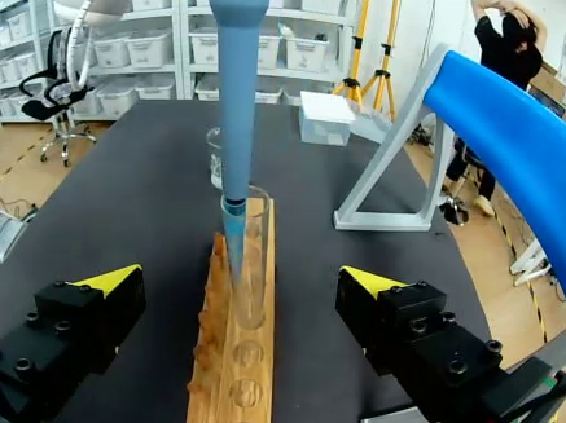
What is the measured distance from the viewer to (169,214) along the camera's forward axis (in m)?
0.37

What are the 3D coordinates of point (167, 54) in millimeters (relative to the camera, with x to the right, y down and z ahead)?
(-796, -1101, 1575)

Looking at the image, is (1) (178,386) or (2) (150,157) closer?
(1) (178,386)

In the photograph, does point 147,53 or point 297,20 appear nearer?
point 147,53

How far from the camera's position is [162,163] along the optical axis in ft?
1.48

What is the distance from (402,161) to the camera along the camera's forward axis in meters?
0.55

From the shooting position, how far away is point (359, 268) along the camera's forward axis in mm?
343

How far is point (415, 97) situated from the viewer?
25.8 centimetres

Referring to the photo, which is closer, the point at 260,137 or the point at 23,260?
the point at 23,260

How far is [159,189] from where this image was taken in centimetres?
40.2

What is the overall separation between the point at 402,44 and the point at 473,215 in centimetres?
151.9

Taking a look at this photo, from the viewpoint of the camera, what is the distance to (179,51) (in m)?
1.51

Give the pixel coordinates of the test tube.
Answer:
(250, 246)

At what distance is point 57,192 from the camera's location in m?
0.36

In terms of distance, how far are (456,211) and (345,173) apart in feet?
4.98

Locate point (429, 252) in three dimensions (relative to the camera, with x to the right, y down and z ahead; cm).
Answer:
(22.3, 6.9, 37.1)

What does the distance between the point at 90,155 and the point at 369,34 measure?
223.1 centimetres

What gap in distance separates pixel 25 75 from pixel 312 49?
2.59 metres
